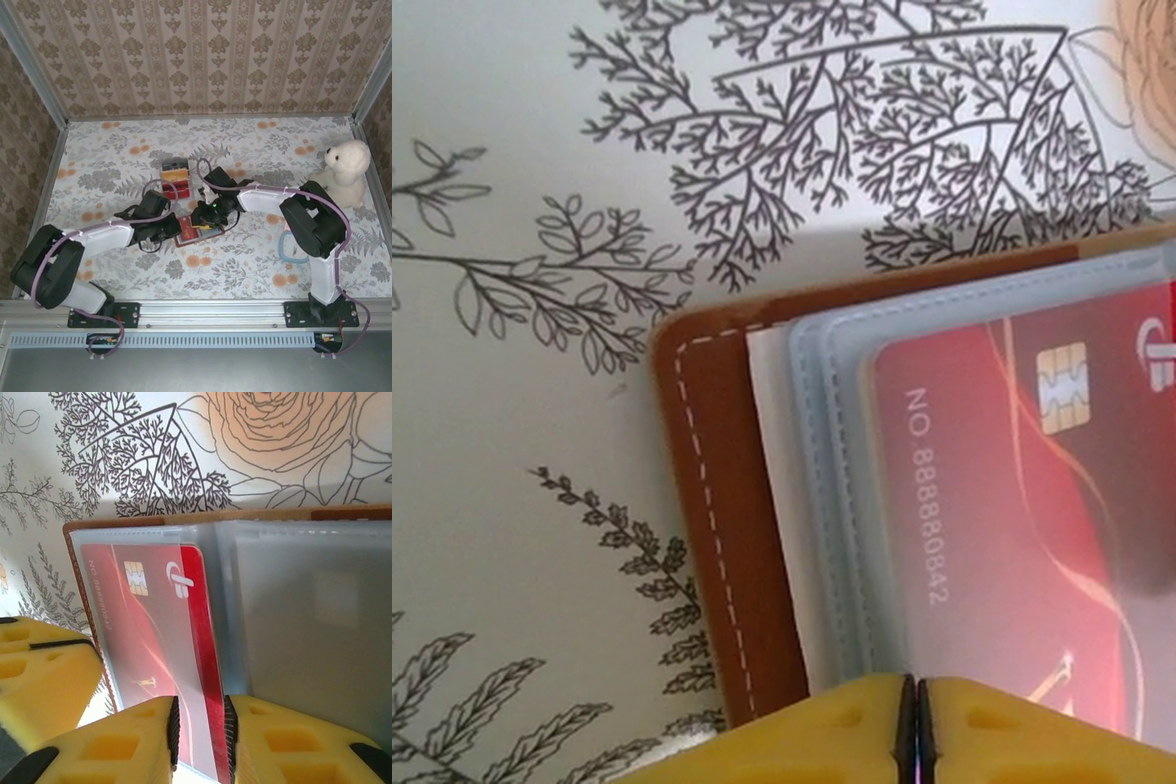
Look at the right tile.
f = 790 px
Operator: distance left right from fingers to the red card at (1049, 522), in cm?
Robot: Looks like 1.7 centimetres right.
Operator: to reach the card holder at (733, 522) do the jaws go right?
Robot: no
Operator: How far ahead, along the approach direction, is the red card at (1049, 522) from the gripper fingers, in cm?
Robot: Estimated 1.9 centimetres.
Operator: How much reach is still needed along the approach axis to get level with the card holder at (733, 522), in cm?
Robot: Still 0.7 centimetres.
